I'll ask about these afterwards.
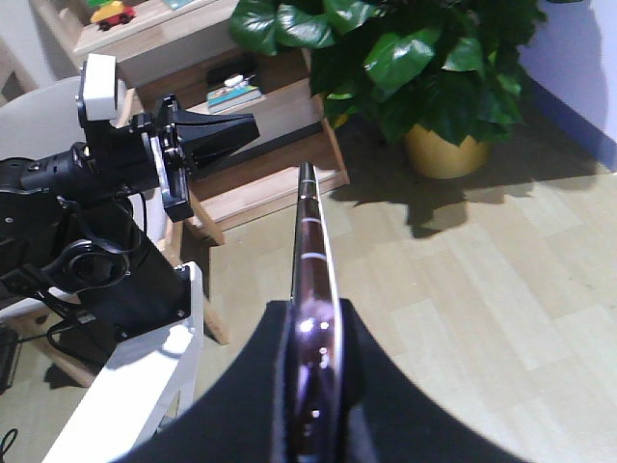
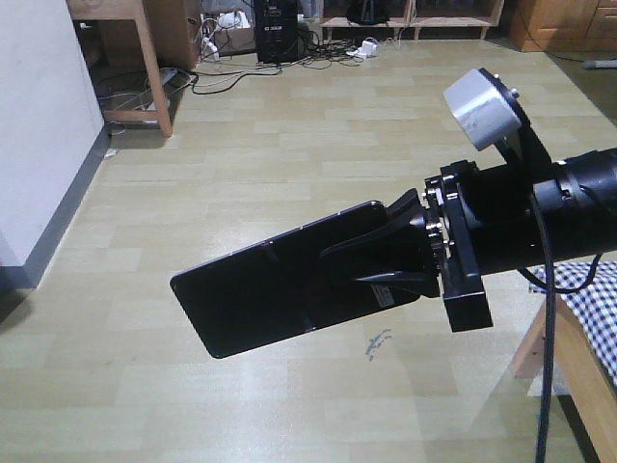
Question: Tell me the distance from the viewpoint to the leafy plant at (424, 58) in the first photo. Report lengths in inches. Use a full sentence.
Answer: The distance from the camera to the leafy plant at (424, 58) in the first photo comes out to 39.2 inches.

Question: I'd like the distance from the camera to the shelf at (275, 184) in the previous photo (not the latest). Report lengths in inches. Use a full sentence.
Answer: Relative to the camera, the shelf at (275, 184) in the previous photo (not the latest) sits at a depth of 68.3 inches.

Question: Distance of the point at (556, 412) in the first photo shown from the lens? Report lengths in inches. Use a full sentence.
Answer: From the lens, the point at (556, 412) in the first photo shown is about 39.6 inches away.

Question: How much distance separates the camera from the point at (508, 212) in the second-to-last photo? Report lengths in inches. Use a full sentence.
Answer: Along the camera's viewing axis, the point at (508, 212) in the second-to-last photo is 55.0 inches out.

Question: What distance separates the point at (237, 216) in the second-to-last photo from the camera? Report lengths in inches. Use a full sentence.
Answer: The camera sees the point at (237, 216) in the second-to-last photo at a depth of 67.2 inches.

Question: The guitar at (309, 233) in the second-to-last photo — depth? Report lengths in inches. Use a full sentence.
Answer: The range from the camera to the guitar at (309, 233) in the second-to-last photo is 5.3 inches.

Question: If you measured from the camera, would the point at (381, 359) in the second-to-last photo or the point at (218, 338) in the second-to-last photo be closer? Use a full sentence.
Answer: In the comparison between the point at (381, 359) in the second-to-last photo and the point at (218, 338) in the second-to-last photo, the closer to the camera is the point at (381, 359) in the second-to-last photo.

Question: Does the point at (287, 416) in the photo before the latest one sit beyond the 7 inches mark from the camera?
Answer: no

